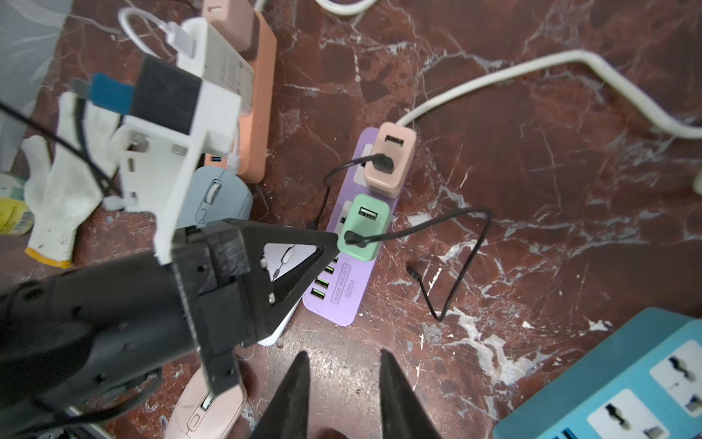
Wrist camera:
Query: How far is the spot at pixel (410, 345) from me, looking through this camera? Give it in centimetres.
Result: ~22.4 cm
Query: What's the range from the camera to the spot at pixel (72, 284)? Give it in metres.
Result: ~0.108 m
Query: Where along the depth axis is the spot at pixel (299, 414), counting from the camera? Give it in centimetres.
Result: ~7.2 cm
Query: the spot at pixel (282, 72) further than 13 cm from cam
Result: yes
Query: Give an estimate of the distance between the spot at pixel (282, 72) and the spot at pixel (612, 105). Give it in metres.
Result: ~0.307 m
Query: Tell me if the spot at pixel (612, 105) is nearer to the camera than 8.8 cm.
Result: no
